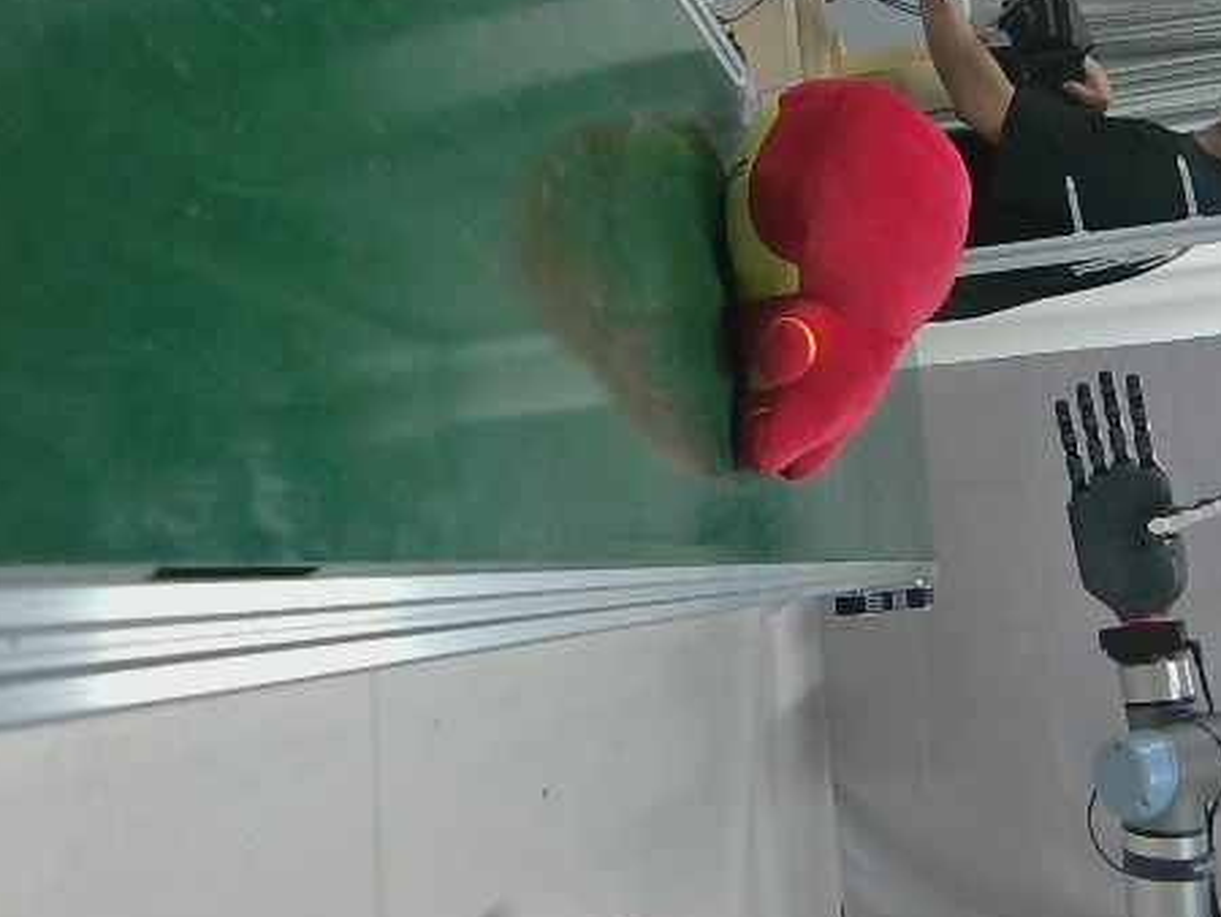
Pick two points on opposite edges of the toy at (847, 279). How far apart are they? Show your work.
Actual span ≈ 10.2 cm
Edges: (736, 279), (951, 279)
Span in pixels = 951 − 736 = 215 px
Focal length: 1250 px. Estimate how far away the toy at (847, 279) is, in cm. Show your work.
Distance from the camera = focal length × actual span ÷ span in pixels = 1250 × 10.2 ÷ 215 = 59.3 cm
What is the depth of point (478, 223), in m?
0.32
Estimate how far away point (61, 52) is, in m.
0.18
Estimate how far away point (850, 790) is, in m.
1.68
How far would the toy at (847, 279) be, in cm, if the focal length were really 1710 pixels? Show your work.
Distance from the camera = focal length × actual span ÷ span in pixels = 1710 × 10.2 ÷ 215 = 81.1 cm
